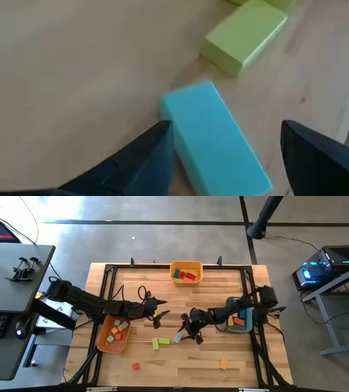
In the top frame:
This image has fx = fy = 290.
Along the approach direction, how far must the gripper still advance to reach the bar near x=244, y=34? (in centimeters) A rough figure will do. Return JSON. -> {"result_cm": 8}
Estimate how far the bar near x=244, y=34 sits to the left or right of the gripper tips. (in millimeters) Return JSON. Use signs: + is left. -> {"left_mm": -15}
